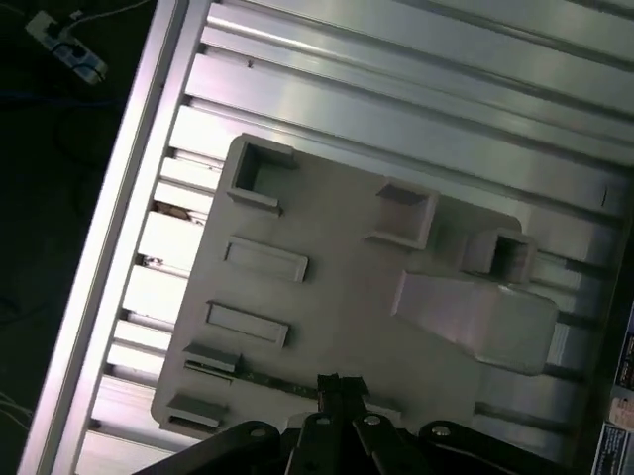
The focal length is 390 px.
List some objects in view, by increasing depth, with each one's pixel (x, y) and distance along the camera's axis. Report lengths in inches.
1. gray plastic board: [300, 260], 10.3 in
2. white power strip: [66, 48], 42.0 in

